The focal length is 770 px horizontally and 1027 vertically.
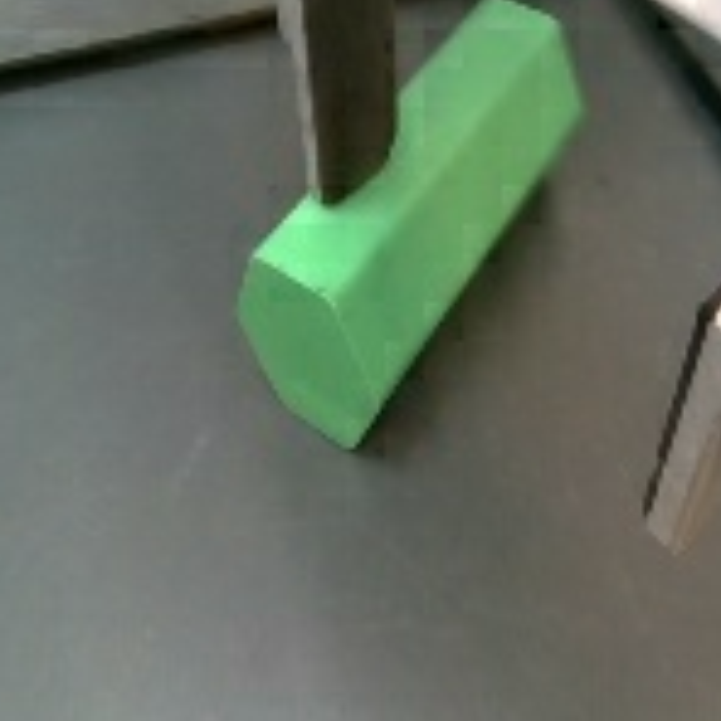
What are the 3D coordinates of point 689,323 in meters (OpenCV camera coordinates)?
(0.088, -0.008, 0.197)

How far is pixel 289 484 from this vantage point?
0.588ft

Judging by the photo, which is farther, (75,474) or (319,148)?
(75,474)

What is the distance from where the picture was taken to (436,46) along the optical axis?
27.5cm

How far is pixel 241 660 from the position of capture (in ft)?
0.51

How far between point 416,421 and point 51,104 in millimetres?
157

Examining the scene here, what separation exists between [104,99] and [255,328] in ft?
0.39

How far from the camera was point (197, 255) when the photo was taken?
0.735ft

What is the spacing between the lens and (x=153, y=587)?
16.7 centimetres

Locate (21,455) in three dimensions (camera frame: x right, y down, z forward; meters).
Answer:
(-0.080, 0.017, 0.189)

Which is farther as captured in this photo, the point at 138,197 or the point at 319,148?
the point at 138,197

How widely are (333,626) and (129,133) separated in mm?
151

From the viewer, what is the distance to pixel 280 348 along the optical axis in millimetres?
179

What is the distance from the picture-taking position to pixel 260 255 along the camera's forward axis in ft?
0.55

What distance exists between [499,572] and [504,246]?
0.08 meters

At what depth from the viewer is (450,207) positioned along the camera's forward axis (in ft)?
0.59

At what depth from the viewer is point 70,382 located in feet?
0.66

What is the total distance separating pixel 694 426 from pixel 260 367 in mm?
117

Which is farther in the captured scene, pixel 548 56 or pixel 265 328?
pixel 548 56

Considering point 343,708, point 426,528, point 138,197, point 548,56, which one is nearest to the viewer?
point 343,708

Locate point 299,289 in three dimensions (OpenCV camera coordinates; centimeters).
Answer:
(-1.2, -1.1, 16.2)

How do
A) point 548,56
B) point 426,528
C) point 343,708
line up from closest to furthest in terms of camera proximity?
point 343,708 → point 426,528 → point 548,56
